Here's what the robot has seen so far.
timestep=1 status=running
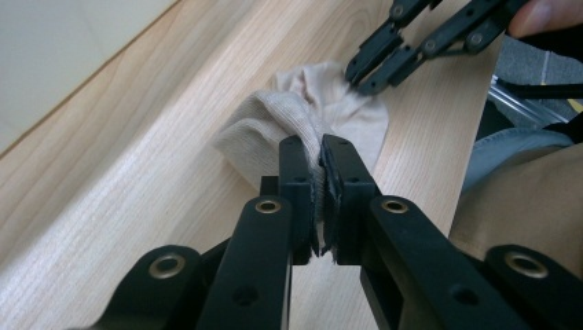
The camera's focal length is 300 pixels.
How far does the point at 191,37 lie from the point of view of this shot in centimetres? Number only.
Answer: 19.5
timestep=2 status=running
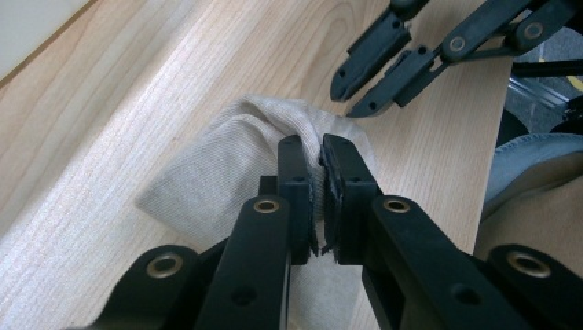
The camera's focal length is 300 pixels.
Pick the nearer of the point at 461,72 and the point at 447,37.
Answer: point at 447,37
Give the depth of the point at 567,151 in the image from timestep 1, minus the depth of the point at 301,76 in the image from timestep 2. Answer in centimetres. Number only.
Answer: 7.0
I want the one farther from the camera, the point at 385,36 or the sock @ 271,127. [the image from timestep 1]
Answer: point at 385,36
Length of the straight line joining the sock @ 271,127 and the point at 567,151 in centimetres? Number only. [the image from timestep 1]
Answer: 25.0
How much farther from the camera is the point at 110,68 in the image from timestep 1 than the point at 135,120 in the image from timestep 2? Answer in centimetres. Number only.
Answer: 4.0
